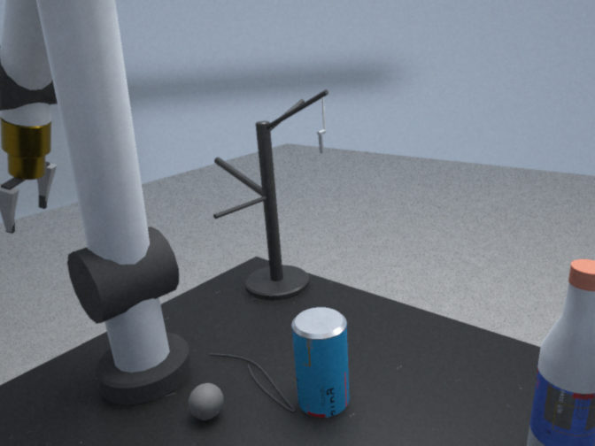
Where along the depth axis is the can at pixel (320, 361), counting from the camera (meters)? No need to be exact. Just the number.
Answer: 0.54
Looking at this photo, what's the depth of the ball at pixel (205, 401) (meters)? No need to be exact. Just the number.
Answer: 0.57
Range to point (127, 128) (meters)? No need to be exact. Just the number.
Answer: 0.53
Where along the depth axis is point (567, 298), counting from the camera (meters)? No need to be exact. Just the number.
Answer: 0.42
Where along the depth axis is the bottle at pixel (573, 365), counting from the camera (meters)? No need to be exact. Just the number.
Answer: 0.42
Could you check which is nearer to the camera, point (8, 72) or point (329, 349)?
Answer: point (329, 349)
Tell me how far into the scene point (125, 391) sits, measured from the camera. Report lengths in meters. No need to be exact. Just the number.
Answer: 0.61
